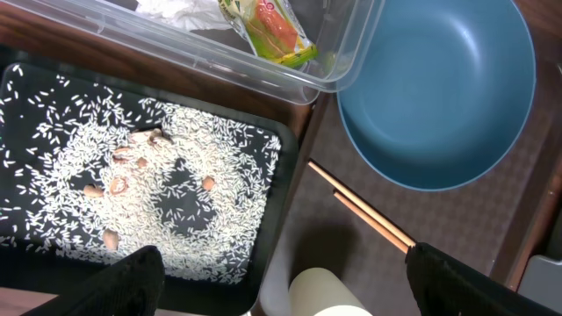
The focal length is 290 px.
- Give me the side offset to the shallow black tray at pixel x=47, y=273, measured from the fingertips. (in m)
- 0.213 m to the left
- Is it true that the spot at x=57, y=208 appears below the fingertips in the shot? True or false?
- false
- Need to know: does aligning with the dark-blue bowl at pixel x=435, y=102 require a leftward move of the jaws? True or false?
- false
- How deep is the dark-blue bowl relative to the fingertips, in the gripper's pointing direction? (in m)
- 0.236 m
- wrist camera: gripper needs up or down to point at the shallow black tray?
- down
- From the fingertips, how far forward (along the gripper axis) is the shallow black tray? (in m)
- 0.113 m
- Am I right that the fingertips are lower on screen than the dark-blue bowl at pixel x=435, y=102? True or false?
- true
